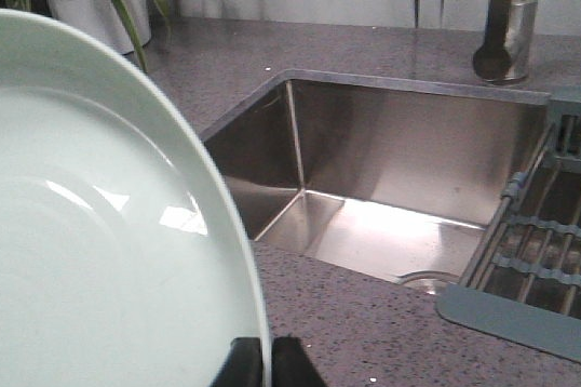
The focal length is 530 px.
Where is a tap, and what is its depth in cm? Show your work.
Location: (500, 62)
Opposite edges: (485, 37), (529, 43)
Size in pixels = sqrt((529 - 485)**2 + (43 - 37)**2) = 44 px
Physical size ~ 4.9 cm
Depth = focal length * physical size / size in pixels = 530 * 4.9 / 44 = 59.0 cm
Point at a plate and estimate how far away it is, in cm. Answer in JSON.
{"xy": [92, 287], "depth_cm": 15.3}
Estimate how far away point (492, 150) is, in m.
0.679
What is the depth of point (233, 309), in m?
0.136
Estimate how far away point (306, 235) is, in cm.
84.8
